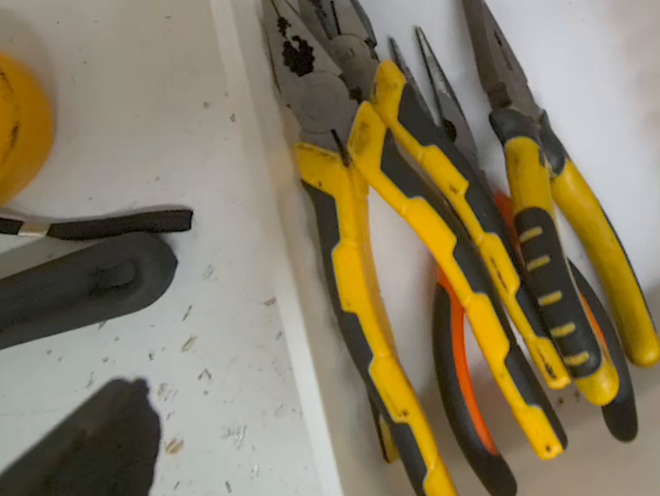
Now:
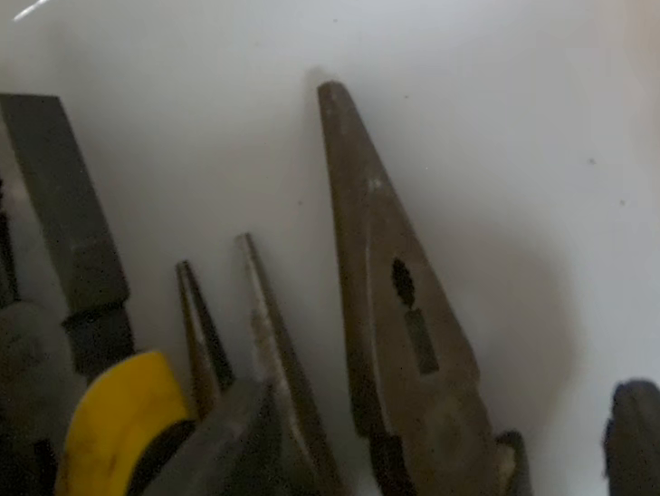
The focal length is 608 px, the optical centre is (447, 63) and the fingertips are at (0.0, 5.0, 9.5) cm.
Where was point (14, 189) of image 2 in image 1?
out of view
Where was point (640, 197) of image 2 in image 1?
[590, 15]
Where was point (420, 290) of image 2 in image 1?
[505, 38]
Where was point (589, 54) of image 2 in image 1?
out of view
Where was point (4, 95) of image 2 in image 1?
out of view
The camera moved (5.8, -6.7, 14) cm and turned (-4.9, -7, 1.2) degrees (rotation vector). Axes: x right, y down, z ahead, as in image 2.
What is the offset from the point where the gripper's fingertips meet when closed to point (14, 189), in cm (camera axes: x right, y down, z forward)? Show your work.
Match in image 1: out of view, so can't triangulate
Estimated depth ~ 10.3 cm
Right of the camera = (x - centre x) * depth / focal length = (14 - 447) * 10.3 / 608 = -7.3 cm
Down from the camera = (y - centre y) * depth / focal length = (189 - 63) * 10.3 / 608 = 2.1 cm
From the fingertips = (right, down, depth) - fingertips = (-7.3, 2.1, 10.3) - (0.0, 5.0, 9.5) = (-7.3, -2.9, 0.8) cm
Between the fingers? no
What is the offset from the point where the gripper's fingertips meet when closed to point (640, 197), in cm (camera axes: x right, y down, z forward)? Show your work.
Match in image 1: (590, 15)
Lens distortion: small
With the camera's turn undone = (590, 15) rotated by (4.9, 7, -1.2) degrees = (672, -45)
Shift in y = -45 - 197 = -242 px
Pixels from centre = -45 - 63 = -108 px
Depth = (focal length * move down - pixels from centre * move ahead) / shift = (608 * (-6.7) - (-108) * 14) / (-242) = (-4073.6 - (-1512)) / (-242) = -2561.6 / (-242) = 10.6 cm
Right of the camera = (x - centre x) * depth / focal length = (640 - 447) * 10.6 / 608 = 3.4 cm
Down from the camera = (y - centre y) * depth / focal length = (197 - 63) * 10.6 / 608 = 2.3 cm
From the fingertips = (right, down, depth) - fingertips = (3.4, 2.3, 10.6) - (0.0, 5.0, 9.5) = (3.4, -2.7, 1.1) cm
Between the fingers? no
